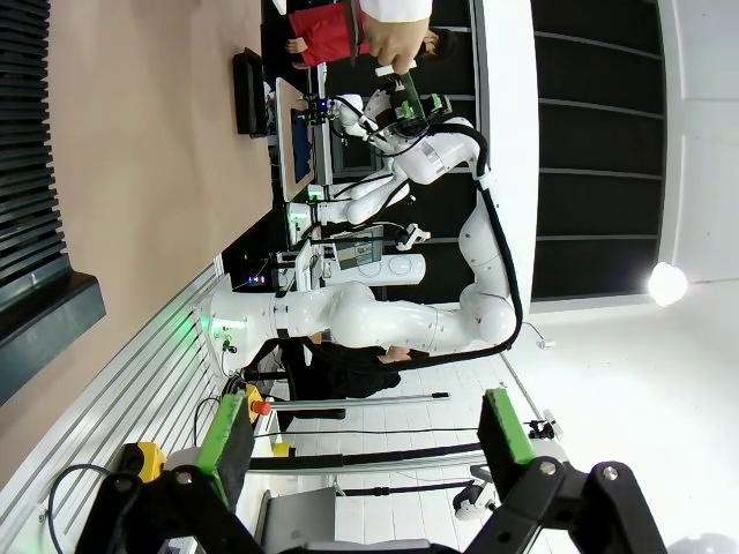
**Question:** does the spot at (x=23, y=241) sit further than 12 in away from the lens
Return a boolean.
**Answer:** False

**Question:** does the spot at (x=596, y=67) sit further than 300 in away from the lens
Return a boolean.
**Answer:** False

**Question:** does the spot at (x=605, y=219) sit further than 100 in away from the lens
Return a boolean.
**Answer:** True

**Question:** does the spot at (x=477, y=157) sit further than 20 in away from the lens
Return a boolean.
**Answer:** True

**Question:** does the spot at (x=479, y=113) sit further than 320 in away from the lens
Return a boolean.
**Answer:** False

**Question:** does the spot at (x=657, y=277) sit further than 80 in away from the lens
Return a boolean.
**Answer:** True

